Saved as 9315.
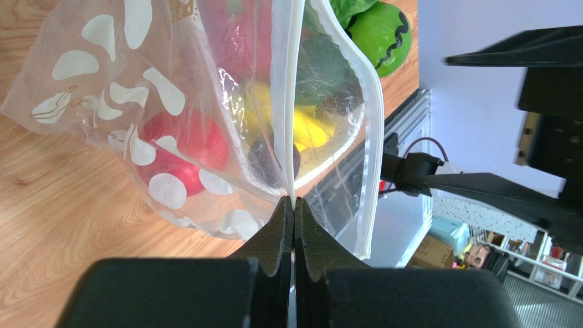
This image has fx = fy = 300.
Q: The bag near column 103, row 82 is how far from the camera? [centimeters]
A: Approximately 25.9cm
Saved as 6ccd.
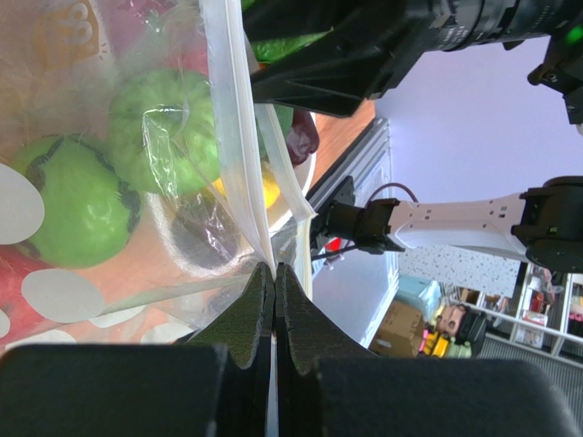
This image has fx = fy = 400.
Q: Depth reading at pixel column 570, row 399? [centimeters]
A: Approximately 385.8cm
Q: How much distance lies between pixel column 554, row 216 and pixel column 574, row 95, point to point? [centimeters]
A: Approximately 22.9cm
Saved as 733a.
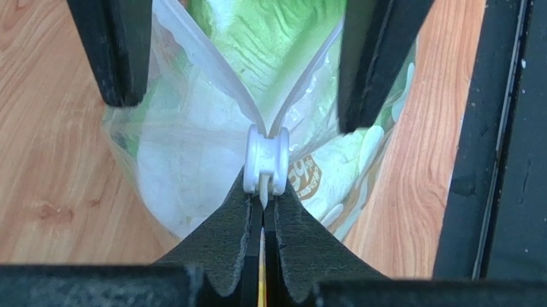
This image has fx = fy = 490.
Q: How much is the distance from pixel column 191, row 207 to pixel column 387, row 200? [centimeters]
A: Approximately 23.8cm
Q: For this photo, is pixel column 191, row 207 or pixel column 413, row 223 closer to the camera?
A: Pixel column 191, row 207
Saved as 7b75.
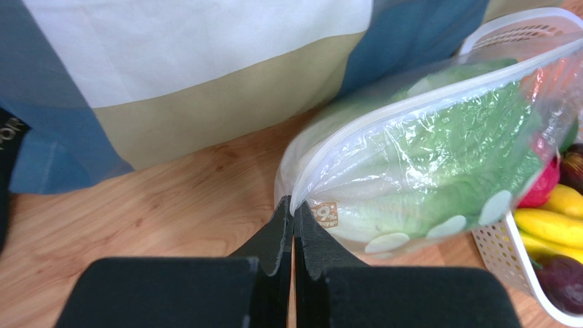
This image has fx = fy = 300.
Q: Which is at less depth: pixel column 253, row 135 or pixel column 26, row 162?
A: Pixel column 26, row 162
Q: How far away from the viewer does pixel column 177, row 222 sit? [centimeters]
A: Approximately 30.5cm
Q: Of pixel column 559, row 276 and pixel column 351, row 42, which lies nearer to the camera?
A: Pixel column 351, row 42
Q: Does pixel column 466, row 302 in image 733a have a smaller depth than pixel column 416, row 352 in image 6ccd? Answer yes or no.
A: Yes
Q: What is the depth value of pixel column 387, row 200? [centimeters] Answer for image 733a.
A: Approximately 38.3cm
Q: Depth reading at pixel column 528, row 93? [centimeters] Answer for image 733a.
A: Approximately 40.8cm
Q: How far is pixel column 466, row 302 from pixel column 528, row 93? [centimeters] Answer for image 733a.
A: Approximately 42.9cm
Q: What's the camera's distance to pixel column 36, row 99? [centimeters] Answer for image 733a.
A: Approximately 37.9cm
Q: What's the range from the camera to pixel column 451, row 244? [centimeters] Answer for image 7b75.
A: Approximately 38.6cm
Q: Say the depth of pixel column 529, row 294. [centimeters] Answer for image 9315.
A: Approximately 362.9cm
